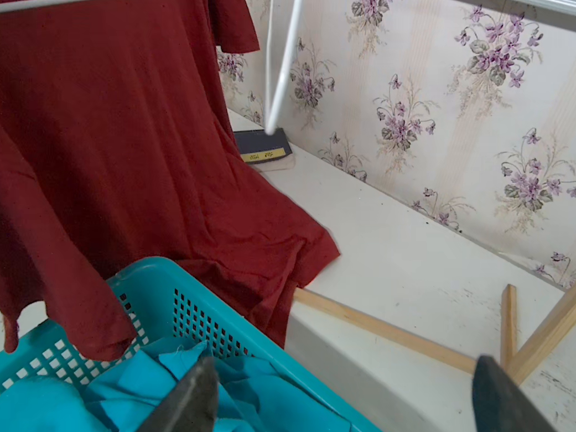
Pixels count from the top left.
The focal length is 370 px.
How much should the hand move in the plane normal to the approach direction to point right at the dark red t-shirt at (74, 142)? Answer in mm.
left: 240 mm, down: 43 mm
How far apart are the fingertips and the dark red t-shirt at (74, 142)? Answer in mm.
341 mm
